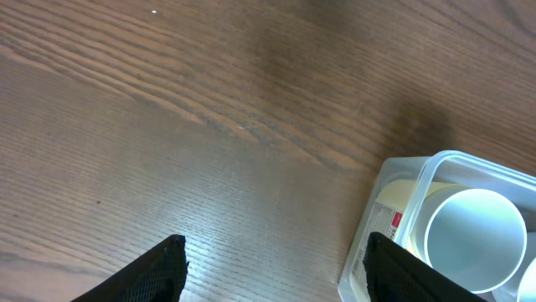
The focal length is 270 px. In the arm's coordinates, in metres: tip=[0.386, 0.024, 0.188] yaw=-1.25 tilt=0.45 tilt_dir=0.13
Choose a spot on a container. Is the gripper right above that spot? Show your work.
Container: pixel (449, 168)
Spot straight below the gripper: (251, 181)
Gap right in the picture: about 0.157 m
Gap up in the picture: about 0.020 m
Picture right, in the arm's axes = (cos(yaw), sin(yaw)) = (cos(-1.25), sin(-1.25)) = (0.315, -0.949)
Picture up, in the arm's axes = (-sin(yaw), cos(yaw)) = (0.949, 0.315)
Move = gap right * picture right + gap up * picture up = 0.157 * (0.315, -0.949) + 0.020 * (0.949, 0.315) = (0.068, -0.143) m
New position = tip + move = (0.386, 0.024) + (0.068, -0.143) = (0.454, -0.119) m
Distance to move = sqrt(0.068^2 + (-0.143)^2) = 0.158 m
Lined up (within 0.02 m)? 0.158 >= 0.02, so no
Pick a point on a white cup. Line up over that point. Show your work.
White cup: pixel (470, 230)
Spot straight below the gripper: (251, 181)
Gap right in the picture: about 0.187 m
Gap up in the picture: about -0.035 m
Picture right, in the arm's axes = (cos(yaw), sin(yaw)) = (cos(-1.25), sin(-1.25)) = (0.315, -0.949)
Picture up, in the arm's axes = (-sin(yaw), cos(yaw)) = (0.949, 0.315)
Move = gap right * picture right + gap up * picture up = 0.187 * (0.315, -0.949) + (-0.035) * (0.949, 0.315) = (0.026, -0.188) m
New position = tip + move = (0.386, 0.024) + (0.026, -0.188) = (0.412, -0.164) m
Distance to move = sqrt(0.026^2 + (-0.188)^2) = 0.190 m
Lined up before moving (within 0.02 m)? 0.190 >= 0.02, so no
